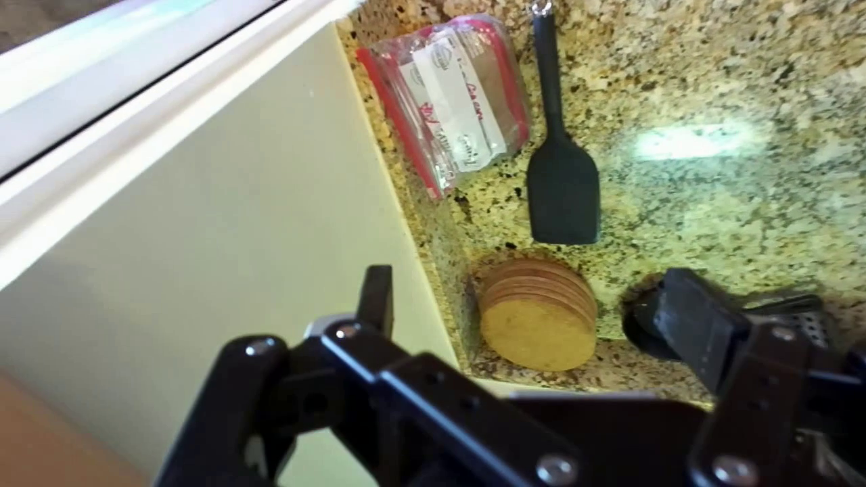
The real-world width of the red-edged plastic bag is close to 6.1 inches.
Depth-wise, of the black spatula and the red-edged plastic bag, the nearer is the red-edged plastic bag.
